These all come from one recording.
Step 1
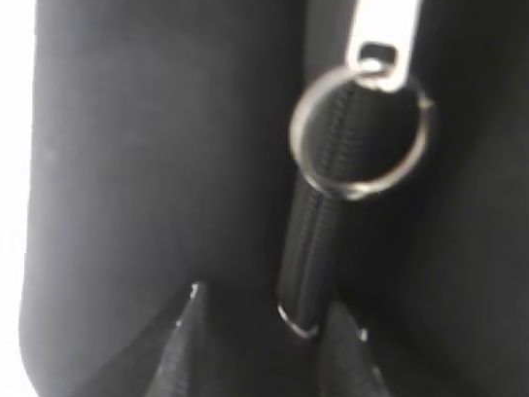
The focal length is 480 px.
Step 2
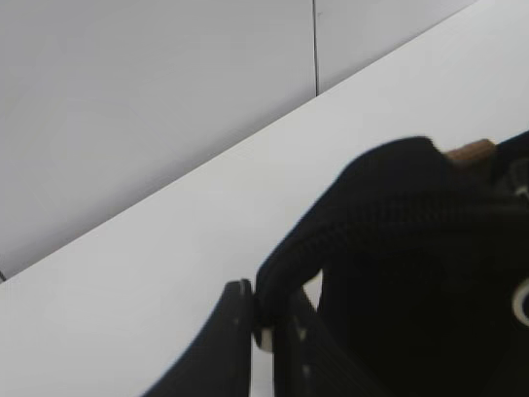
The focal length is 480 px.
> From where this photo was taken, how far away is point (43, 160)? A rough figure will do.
Approx. 16in.
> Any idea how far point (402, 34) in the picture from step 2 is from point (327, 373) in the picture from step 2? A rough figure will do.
Approx. 26in.
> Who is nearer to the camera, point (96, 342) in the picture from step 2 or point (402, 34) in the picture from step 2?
Point (96, 342) in the picture from step 2.
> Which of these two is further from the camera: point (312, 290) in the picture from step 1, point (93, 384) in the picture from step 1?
Point (312, 290) in the picture from step 1.
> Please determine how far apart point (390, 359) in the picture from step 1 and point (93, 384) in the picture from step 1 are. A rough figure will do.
Approx. 2in.
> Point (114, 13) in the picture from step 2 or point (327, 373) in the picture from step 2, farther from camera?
Point (114, 13) in the picture from step 2.
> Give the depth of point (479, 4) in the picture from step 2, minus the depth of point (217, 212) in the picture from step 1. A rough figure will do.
24in.
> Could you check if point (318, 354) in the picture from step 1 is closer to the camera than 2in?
No.
